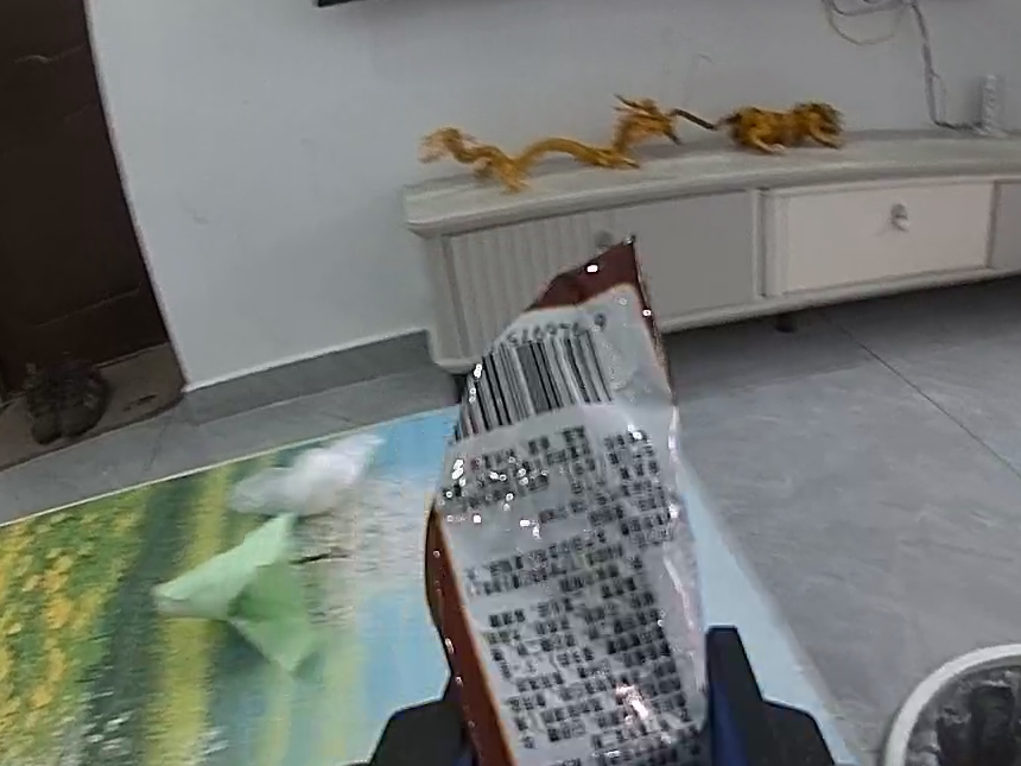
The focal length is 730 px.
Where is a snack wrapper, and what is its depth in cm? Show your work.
Location: (578, 593)
Opposite edges: (426, 574), (693, 541)
Size in the image = sqrt((693 - 426)**2 + (574 - 541)**2) = 269 px
Real size ~ 3.9 cm
Depth = focal length * real size / size in the image = 730 * 3.9 / 269 = 10.6 cm
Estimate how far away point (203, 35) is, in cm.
108.9
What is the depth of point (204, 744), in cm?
27.8
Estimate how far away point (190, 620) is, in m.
0.34
